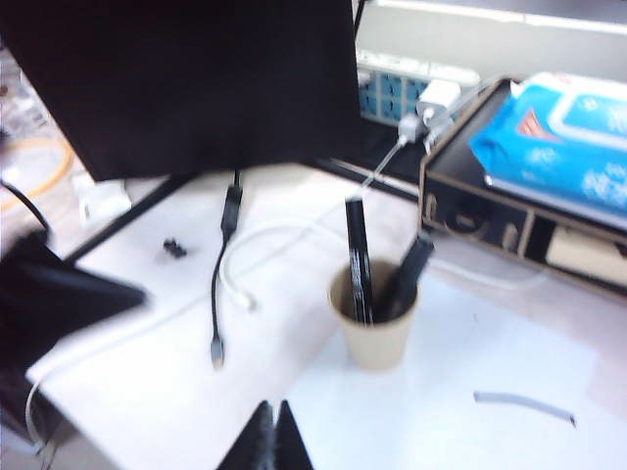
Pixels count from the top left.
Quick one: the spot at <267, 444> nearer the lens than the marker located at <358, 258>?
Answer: Yes.
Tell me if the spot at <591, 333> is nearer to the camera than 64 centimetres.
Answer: Yes.
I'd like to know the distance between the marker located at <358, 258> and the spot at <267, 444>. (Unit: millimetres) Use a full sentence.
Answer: The distance of the marker located at <358, 258> from the spot at <267, 444> is about 296 millimetres.
